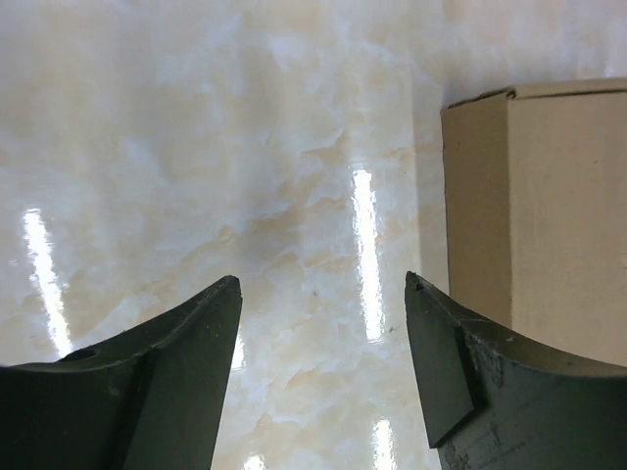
Give the 3D distance separating the spot at pixel x=382, y=149 and the spot at pixel x=489, y=294. about 97 mm
From where this photo was taken, how far away is the spot at pixel x=382, y=149? about 212 mm
How far is the spot at pixel x=489, y=294 from me, looking through this camera? about 201 mm
depth from camera for the spot at pixel x=282, y=223 about 204 mm
Depth-wise, the spot at pixel x=109, y=445 or the spot at pixel x=13, y=148: which comes first? the spot at pixel x=109, y=445
